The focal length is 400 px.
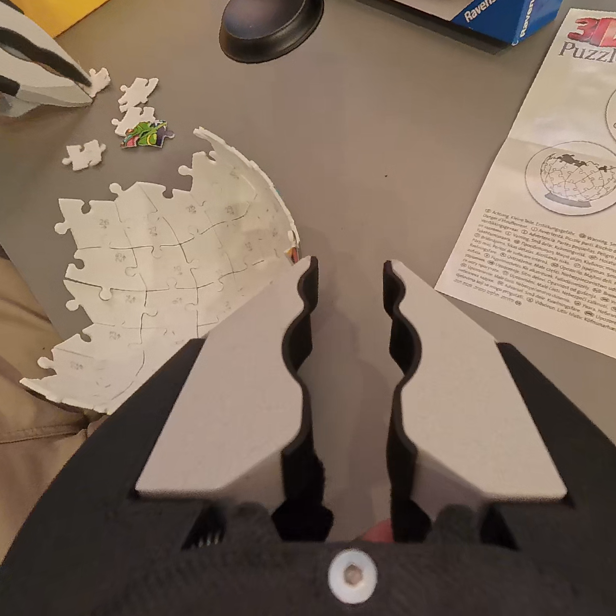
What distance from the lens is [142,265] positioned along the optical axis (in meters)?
0.235

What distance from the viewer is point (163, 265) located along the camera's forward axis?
0.235m

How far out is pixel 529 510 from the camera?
0.191 feet

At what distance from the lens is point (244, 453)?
71 millimetres

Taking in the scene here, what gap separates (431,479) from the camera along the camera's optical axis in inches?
2.65

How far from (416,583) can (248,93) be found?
0.332 metres

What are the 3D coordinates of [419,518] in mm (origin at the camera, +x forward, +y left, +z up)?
(178, -51, -95)

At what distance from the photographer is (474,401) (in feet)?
0.249

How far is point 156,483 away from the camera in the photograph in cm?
6.7

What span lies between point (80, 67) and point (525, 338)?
0.407 metres

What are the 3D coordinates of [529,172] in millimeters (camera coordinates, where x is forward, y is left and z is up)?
(210, -124, 76)

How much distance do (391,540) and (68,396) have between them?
16.7 cm

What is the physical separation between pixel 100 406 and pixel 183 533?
169 mm

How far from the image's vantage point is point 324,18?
310 millimetres

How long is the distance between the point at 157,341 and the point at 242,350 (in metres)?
0.155

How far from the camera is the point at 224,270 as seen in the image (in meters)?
0.233

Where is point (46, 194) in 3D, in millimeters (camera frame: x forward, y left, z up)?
(346, 206, 92)

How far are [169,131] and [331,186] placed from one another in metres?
0.152
